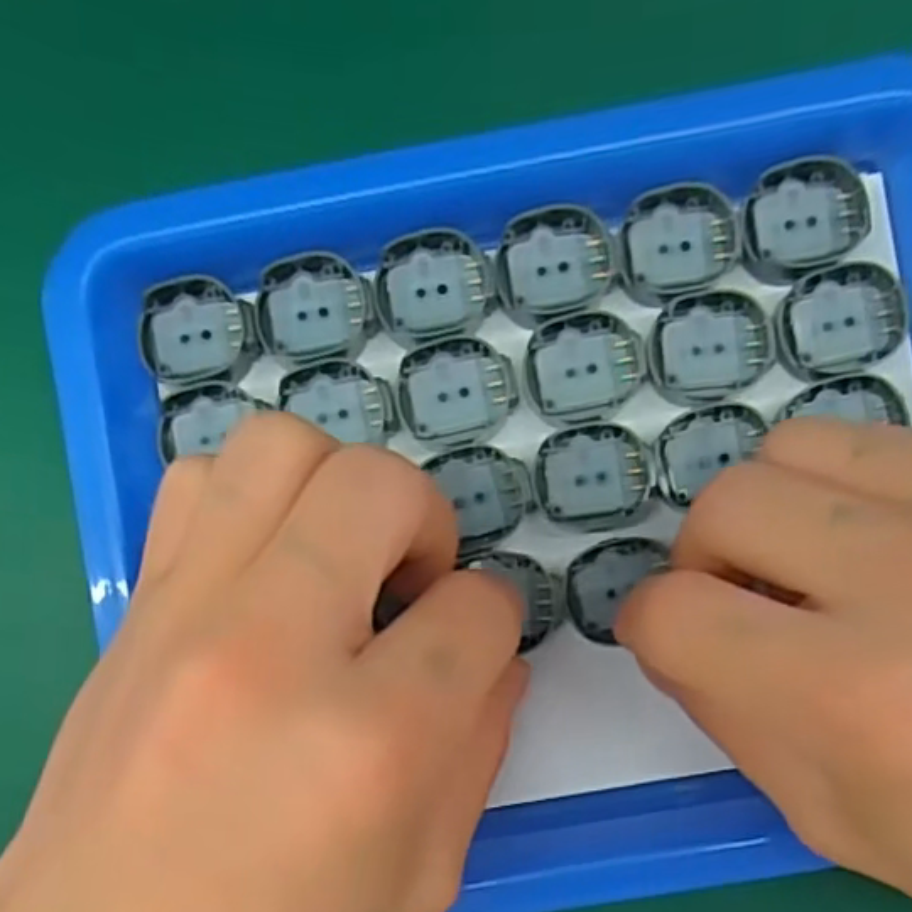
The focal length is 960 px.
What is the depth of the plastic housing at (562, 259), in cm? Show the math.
Opposite edges: (551, 207), (551, 318)
Actual span: about 2.7 cm
Span in the image = 318 - 207 = 111 px
Depth = focal length * actual span / span in the image = 960 * 2.7 / 111 = 23.4 cm
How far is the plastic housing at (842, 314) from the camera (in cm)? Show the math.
Opposite edges: (778, 321), (906, 321)
Actual span: about 3.0 cm
Span in the image = 906 - 778 = 128 px
Depth = focal length * actual span / span in the image = 960 * 3.0 / 128 = 22.5 cm
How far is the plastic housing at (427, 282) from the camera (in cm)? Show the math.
Opposite edges: (429, 230), (429, 341)
Actual span: about 2.7 cm
Span in the image = 341 - 230 = 111 px
Depth = focal length * actual span / span in the image = 960 * 2.7 / 111 = 23.4 cm
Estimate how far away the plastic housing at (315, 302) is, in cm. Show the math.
Opposite edges: (258, 308), (371, 308)
Actual span: about 2.8 cm
Span in the image = 371 - 258 = 113 px
Depth = focal length * actual span / span in the image = 960 * 2.8 / 113 = 23.8 cm
